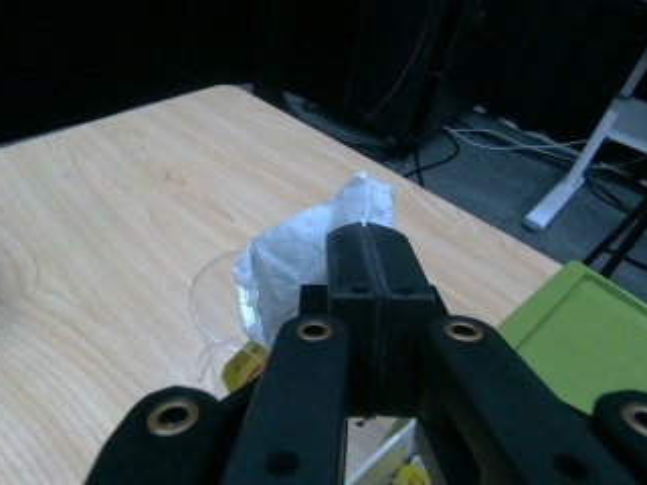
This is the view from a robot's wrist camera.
- When you look at this photo, can you tell me which of the two, pixel <239, 215> or pixel <577, 296>, is positioned farther away from the camera that took it?
= pixel <239, 215>
- Is the green tray at <619, 342> or pixel <336, 348> the nearer one?
= pixel <336, 348>
- Work out how far pixel <91, 197> is from the camera's viewpoint. I need it in centimeters. Digits only.
= 40.4
- Camera-to-pixel <423, 98> range? I need it in centimeters. Digits only.
= 159.9
- Depth reading at pixel <354, 106>? I need it in centimeters. Digits only.
= 162.5
- Report the point-to-point distance between pixel <423, 98> and the green tray at <619, 342>. I need it in centimeters. Digits only.
= 153.3
- Using depth, how far is pixel <354, 106> from pixel <577, 296>? I need it in centimeters. Digits only.
= 150.9
